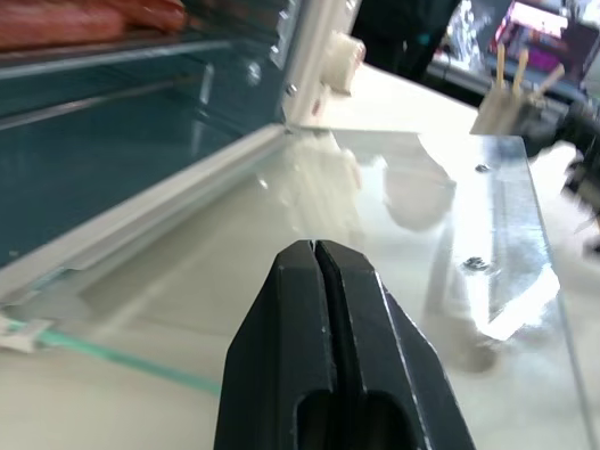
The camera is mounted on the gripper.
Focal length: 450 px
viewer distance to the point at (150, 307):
19.9 cm
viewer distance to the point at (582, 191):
33.2 cm
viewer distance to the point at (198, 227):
25.3 cm
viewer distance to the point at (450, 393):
6.3 cm
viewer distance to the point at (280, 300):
6.9 cm
